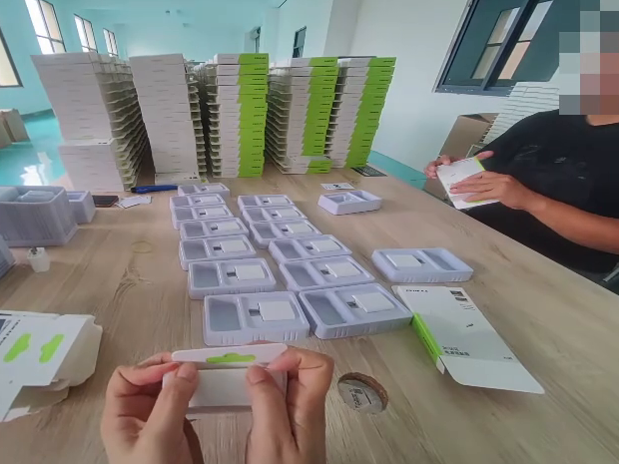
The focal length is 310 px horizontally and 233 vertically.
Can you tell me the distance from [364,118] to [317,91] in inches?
8.62

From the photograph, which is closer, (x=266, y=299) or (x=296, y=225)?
(x=266, y=299)

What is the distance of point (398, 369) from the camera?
440 millimetres

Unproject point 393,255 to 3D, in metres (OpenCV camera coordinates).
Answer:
(0.146, 0.056, 0.653)

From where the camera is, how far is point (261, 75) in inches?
33.46

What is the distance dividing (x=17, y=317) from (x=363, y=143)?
120.2cm

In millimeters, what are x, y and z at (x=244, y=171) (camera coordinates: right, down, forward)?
(-224, -276, 1031)

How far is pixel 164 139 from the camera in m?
0.85

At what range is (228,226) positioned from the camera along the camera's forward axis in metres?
0.67

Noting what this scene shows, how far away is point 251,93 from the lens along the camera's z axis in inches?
33.74

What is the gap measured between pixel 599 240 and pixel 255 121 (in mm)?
872

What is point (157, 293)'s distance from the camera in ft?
1.57

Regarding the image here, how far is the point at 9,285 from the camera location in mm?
432

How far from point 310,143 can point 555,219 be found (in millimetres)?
714

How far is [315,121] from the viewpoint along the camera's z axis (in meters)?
1.08

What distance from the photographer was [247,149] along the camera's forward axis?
0.96 metres

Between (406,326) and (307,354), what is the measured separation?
304mm

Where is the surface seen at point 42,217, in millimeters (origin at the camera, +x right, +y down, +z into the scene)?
(-511, -35, 488)

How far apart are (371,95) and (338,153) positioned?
10.42 inches
